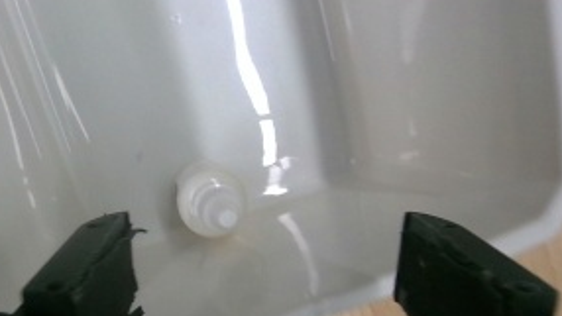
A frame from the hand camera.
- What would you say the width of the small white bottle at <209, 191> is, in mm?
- about 35 millimetres
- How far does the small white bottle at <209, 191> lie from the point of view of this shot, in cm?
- about 23 centimetres
